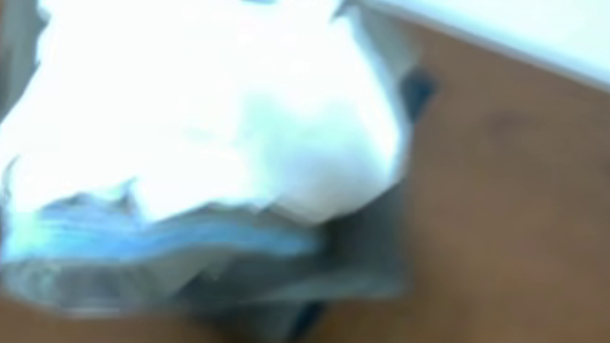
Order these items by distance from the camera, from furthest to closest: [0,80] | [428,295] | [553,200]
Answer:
[553,200], [428,295], [0,80]

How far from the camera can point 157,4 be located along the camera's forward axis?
0.385m

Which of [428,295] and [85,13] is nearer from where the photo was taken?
[85,13]

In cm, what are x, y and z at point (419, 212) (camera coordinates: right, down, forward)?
(8.9, 3.3, 46.9)

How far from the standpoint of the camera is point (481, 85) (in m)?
0.556

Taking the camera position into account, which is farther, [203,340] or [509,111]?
[509,111]

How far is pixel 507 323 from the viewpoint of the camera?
0.428 metres

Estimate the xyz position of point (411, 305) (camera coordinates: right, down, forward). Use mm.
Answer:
(77, 96, 424)

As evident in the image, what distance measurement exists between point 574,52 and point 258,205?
15.29 inches

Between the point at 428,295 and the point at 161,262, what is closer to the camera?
the point at 161,262

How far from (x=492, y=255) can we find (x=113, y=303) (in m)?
0.285

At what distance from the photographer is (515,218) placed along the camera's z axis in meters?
0.481

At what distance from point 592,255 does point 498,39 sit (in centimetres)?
22.7

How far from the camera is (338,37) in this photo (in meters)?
0.396

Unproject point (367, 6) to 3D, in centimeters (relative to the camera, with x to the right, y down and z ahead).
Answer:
(4.7, -12.3, 46.3)

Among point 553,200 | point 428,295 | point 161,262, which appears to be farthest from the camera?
point 553,200

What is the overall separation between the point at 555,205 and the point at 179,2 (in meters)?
0.334

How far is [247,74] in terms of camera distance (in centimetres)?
37.6

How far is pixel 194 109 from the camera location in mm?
353

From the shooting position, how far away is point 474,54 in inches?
22.75

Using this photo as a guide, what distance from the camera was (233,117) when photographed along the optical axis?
1.168ft

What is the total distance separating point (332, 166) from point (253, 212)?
0.054 metres

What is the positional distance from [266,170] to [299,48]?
0.313 feet
